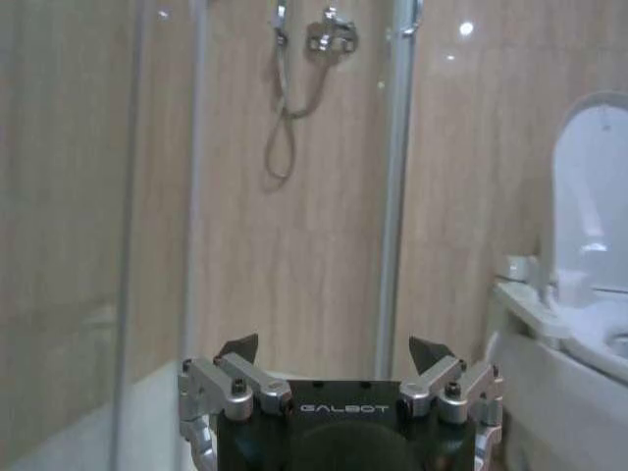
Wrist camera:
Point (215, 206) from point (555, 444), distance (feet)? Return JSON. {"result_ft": 4.1}
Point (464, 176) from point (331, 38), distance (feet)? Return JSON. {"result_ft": 2.1}
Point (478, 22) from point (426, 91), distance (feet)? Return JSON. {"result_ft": 0.9}
